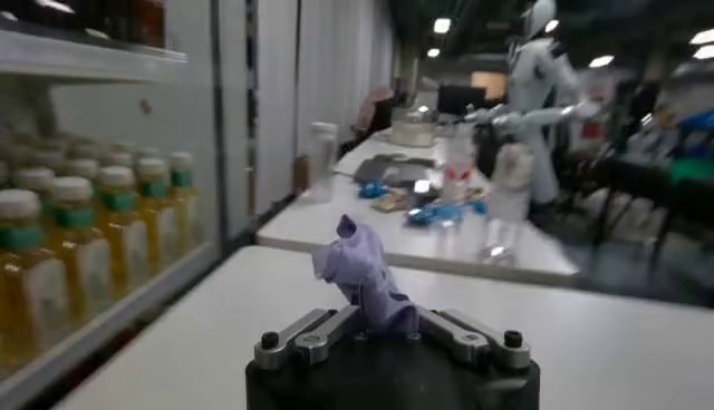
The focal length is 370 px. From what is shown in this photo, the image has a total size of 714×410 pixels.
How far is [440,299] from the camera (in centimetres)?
53.0

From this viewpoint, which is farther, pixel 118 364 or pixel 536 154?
pixel 536 154

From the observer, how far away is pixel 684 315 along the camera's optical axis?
0.53 m

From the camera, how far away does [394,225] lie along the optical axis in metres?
0.81

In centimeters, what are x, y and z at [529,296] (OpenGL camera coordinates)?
(25.5, -13.3, -55.0)

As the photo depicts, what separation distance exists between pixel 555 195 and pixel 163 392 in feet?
7.23

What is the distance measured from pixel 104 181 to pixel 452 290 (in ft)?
1.78

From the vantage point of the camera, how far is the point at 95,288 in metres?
0.50

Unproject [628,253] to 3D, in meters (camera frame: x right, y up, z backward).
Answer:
(2.090, -0.349, -2.826)

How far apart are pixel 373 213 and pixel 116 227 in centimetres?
52.3

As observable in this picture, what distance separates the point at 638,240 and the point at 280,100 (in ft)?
10.44

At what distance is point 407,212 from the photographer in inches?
34.65

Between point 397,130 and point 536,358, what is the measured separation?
6.339 feet

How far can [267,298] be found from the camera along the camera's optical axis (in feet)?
1.65

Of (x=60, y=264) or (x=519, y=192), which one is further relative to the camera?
(x=519, y=192)

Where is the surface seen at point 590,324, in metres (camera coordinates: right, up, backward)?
(0.312, -0.157, -0.491)

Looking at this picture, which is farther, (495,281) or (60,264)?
(495,281)

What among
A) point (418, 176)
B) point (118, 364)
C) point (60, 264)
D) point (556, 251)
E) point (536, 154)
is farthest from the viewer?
point (536, 154)

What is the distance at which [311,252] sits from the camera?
26.94 inches

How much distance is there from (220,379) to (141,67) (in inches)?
20.02

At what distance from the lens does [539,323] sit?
48.6 centimetres

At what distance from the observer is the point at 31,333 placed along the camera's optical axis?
415 millimetres

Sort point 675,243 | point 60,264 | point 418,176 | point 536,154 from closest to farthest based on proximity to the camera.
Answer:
point 60,264 → point 418,176 → point 536,154 → point 675,243
